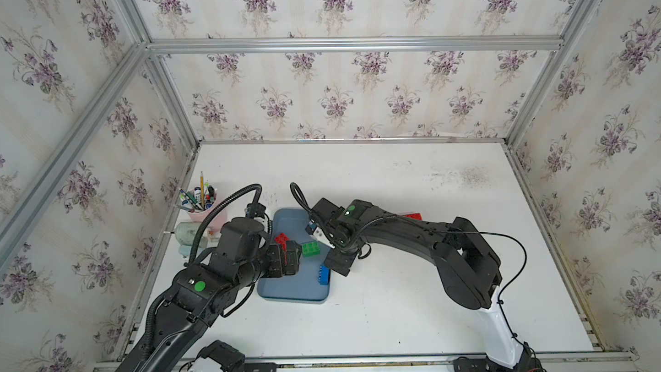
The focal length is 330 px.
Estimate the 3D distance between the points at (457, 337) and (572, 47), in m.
0.867
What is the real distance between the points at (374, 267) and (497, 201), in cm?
48.1
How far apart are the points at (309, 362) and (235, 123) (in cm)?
82.4
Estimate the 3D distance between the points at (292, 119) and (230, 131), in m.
0.242
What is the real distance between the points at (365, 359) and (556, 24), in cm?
103.7
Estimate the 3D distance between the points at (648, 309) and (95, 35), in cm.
141.6
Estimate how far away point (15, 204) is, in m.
0.588
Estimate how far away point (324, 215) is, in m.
0.745
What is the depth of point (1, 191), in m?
0.572
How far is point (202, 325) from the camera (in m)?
0.483
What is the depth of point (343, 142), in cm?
127.3
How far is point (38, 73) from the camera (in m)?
0.643
